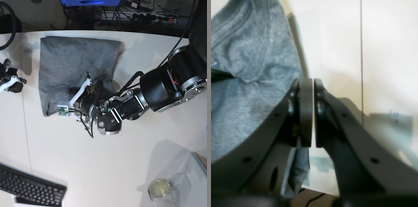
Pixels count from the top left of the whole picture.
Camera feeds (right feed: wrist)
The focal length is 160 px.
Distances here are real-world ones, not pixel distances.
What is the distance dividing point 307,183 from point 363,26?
23.0cm

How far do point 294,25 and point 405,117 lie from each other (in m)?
0.177

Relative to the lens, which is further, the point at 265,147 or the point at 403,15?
the point at 403,15

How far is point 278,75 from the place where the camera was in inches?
8.37

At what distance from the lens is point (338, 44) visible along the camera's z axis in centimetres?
19.0

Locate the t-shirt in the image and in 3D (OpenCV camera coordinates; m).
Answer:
(240, 94), at (-0.117, -0.014, 0.247)

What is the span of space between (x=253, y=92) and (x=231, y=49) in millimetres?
68

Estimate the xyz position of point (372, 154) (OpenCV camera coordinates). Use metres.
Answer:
(0.022, 0.019, 0.061)

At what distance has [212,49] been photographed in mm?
219

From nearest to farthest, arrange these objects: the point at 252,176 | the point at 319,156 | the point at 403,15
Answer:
the point at 252,176, the point at 403,15, the point at 319,156

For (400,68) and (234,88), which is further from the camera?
(234,88)

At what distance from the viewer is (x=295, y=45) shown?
0.690ft

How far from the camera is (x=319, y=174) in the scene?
0.765 ft

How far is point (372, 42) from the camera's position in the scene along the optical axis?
0.177 meters

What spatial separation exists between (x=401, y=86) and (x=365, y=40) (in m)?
0.065

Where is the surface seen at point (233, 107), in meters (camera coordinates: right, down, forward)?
(-0.133, 0.006, 0.254)

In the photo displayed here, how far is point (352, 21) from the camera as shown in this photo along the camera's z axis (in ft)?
0.593

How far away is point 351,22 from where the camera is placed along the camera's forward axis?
18.1cm
